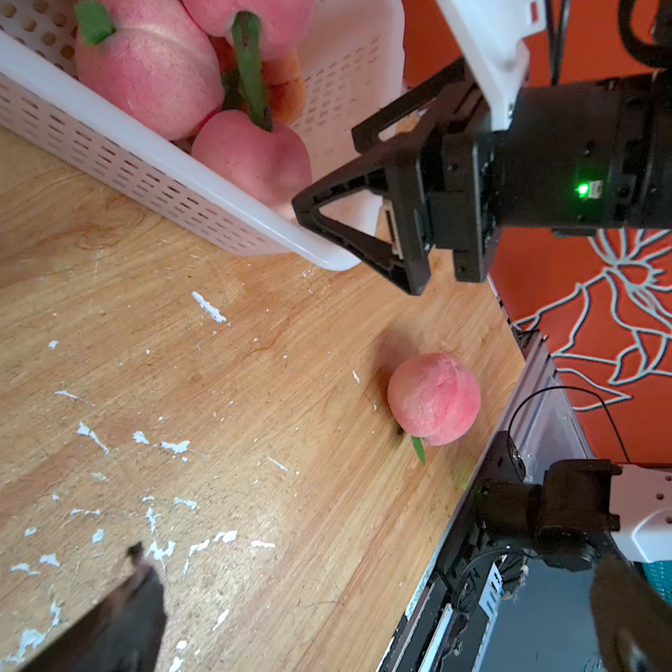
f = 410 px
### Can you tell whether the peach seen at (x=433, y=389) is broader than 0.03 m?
yes

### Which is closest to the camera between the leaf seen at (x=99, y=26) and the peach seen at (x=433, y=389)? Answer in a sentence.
Comparing the leaf seen at (x=99, y=26) and the peach seen at (x=433, y=389), the smaller distance from the camera belongs to the leaf.

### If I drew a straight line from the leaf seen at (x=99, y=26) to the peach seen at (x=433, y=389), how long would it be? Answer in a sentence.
The distance separating the leaf seen at (x=99, y=26) and the peach seen at (x=433, y=389) is roughly 306 mm.

